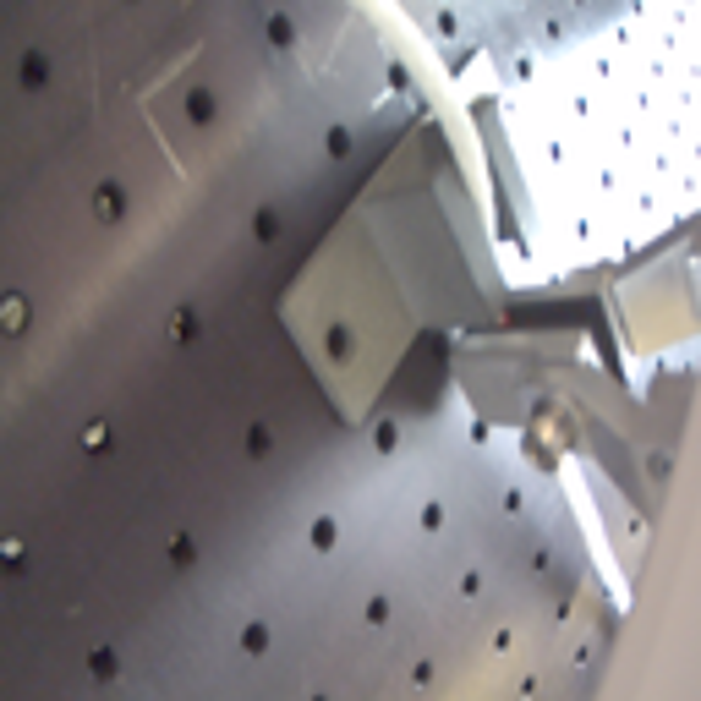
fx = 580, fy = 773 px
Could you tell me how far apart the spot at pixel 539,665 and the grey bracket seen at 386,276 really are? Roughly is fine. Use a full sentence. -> The segment joining the spot at pixel 539,665 and the grey bracket seen at 386,276 has a length of 0.13 m.
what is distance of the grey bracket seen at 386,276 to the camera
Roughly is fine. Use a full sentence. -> The grey bracket seen at 386,276 appears at a camera distance of 0.14 m.
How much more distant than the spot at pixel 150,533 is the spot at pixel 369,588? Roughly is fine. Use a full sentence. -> The difference in camera distance, the spot at pixel 369,588 minus the spot at pixel 150,533, is 0.03 m.
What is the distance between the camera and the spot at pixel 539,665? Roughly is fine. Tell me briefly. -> The depth of the spot at pixel 539,665 is 0.19 m.
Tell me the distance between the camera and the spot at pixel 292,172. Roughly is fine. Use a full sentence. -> The camera sees the spot at pixel 292,172 at a depth of 0.13 m.
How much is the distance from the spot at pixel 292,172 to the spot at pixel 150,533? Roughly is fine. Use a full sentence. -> Measured point to point, the spot at pixel 292,172 and the spot at pixel 150,533 are 0.07 m apart.
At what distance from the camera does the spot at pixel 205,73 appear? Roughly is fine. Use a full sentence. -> Looking through the camera, the spot at pixel 205,73 is about 0.11 m away.
